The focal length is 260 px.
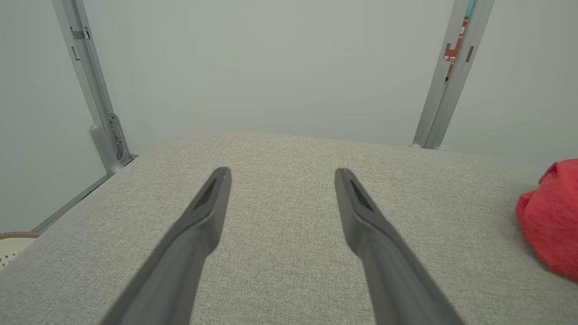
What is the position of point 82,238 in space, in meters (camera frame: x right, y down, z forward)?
(-0.212, 0.078, 0.250)

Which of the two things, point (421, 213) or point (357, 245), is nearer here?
point (357, 245)

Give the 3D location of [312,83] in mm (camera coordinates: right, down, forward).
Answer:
(63, -212, 705)

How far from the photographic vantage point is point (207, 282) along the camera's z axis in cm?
21.1

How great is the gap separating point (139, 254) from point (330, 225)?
18.6 centimetres

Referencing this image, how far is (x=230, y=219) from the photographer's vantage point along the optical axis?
27.0 centimetres

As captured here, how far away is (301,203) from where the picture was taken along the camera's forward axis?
293mm

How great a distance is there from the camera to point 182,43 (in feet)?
2.296

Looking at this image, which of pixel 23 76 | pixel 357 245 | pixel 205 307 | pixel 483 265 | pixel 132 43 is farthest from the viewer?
pixel 132 43

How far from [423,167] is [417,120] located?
0.394 metres

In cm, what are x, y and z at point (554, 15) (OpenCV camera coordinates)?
(57.2, -31.7, 55.2)

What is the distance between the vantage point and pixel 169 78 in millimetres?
756

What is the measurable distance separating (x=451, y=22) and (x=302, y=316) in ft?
2.255

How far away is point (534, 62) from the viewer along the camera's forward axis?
0.602 meters

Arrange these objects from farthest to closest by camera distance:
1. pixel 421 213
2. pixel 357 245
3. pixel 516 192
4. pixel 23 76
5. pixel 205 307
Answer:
pixel 23 76 → pixel 516 192 → pixel 421 213 → pixel 205 307 → pixel 357 245

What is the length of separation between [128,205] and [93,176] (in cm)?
61.8

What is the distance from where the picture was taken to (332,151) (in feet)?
1.342

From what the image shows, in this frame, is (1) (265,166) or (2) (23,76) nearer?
(1) (265,166)

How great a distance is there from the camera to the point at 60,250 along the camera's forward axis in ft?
0.780

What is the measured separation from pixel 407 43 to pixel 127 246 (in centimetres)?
68.7

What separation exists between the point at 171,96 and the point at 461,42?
0.783m

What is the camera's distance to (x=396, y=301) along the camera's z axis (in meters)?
0.063
